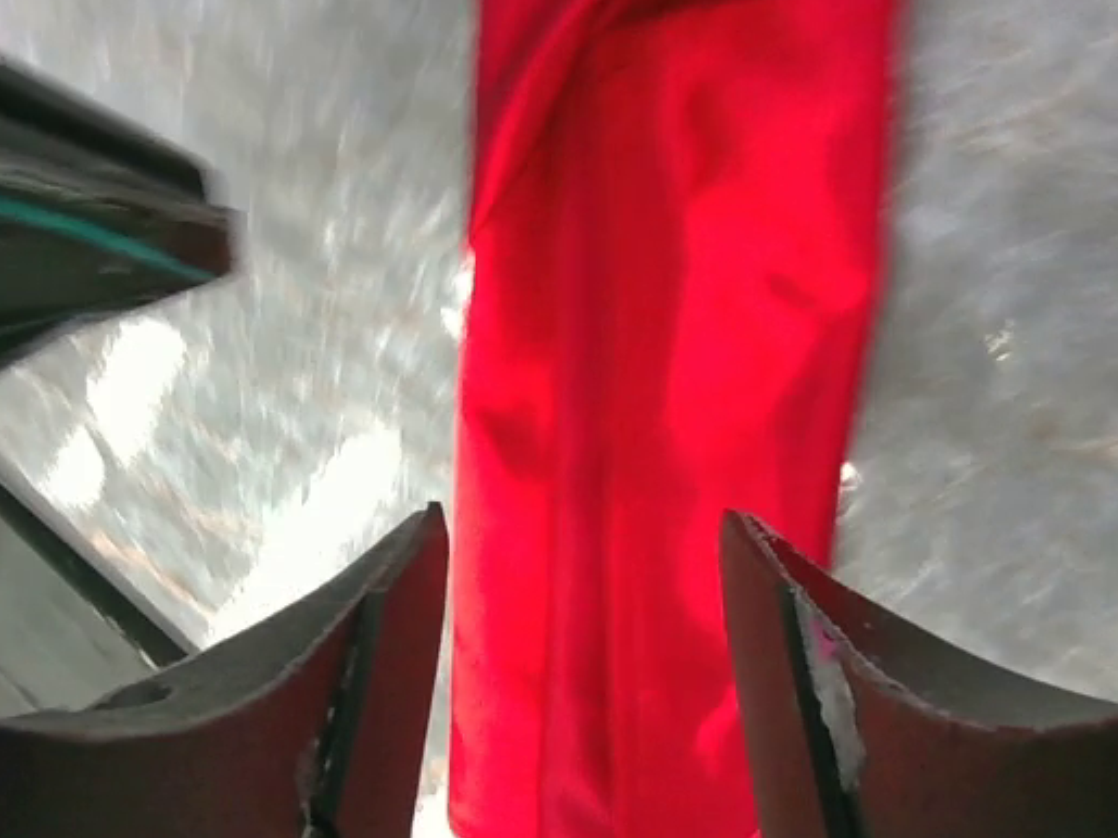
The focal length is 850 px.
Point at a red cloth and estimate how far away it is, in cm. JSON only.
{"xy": [680, 59], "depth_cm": 16.6}
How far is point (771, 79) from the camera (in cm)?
16.4
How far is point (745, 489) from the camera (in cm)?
18.7
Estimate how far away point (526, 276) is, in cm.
18.9
